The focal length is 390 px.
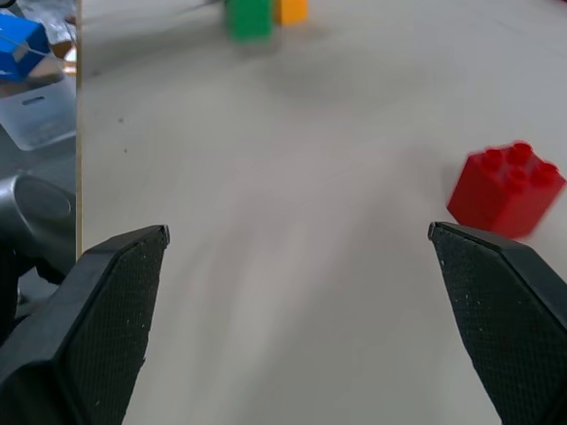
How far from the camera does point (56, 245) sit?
1.361 feet

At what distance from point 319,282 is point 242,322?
0.134 feet

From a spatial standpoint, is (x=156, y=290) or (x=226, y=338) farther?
(x=226, y=338)

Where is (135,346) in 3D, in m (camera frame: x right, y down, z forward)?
(-0.030, 0.028, 0.079)

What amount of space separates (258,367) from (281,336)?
0.016 meters

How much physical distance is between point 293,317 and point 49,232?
0.349 metres

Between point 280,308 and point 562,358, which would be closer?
point 562,358

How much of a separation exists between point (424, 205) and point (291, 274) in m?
0.087

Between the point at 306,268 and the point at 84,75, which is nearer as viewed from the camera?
the point at 306,268

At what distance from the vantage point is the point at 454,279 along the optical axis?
0.306 ft

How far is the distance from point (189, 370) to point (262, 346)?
32mm

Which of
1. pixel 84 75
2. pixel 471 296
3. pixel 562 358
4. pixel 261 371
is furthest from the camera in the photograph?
pixel 84 75

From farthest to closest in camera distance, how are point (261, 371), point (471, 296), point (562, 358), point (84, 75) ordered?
point (84, 75), point (261, 371), point (471, 296), point (562, 358)

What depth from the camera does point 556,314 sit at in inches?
2.40

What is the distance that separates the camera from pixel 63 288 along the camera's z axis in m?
0.066

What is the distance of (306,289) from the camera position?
0.185 metres

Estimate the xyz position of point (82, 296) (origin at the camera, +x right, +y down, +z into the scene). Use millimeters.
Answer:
(-33, 14, 64)

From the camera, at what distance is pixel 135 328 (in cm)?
7.9

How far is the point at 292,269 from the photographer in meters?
0.193

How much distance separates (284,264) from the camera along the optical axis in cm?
19.5

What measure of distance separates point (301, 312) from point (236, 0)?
244 millimetres

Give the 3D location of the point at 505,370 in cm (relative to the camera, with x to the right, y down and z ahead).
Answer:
(4.2, 3.0, 7.2)

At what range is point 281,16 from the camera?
35.7 cm
